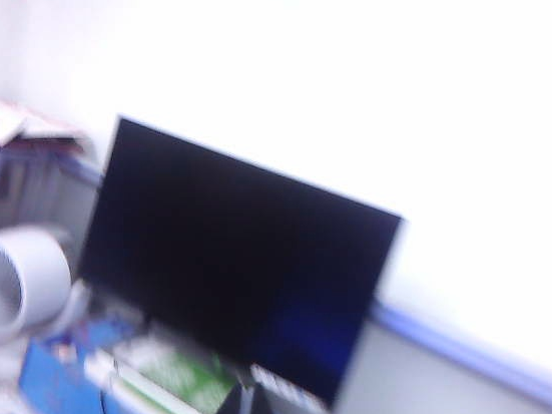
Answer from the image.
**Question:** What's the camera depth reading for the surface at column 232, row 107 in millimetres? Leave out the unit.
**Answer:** 818

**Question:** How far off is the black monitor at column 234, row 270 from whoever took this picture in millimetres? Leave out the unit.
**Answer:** 699

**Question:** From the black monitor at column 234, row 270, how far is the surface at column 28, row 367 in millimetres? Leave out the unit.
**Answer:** 392

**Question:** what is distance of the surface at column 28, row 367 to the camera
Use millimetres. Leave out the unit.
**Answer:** 770

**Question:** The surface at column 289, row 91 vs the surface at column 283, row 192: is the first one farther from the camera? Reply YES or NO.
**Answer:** YES

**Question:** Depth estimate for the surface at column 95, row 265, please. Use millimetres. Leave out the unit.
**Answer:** 815

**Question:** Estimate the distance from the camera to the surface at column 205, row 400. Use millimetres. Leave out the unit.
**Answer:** 725

